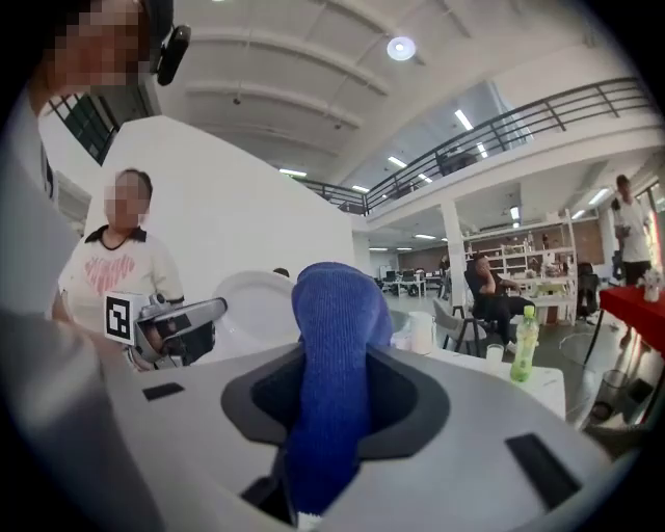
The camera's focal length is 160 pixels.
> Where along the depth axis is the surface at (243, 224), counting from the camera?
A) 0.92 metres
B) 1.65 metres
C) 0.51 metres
B
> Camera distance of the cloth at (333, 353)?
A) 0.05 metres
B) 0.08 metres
B
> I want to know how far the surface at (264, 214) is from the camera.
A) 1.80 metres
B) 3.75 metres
A
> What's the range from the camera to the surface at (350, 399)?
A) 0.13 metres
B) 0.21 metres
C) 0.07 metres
C
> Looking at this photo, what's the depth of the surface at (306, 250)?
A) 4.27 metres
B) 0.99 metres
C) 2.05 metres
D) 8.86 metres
C
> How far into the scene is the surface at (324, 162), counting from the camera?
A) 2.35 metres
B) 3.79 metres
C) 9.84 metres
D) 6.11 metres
D
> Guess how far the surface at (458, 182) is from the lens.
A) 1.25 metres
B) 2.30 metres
B
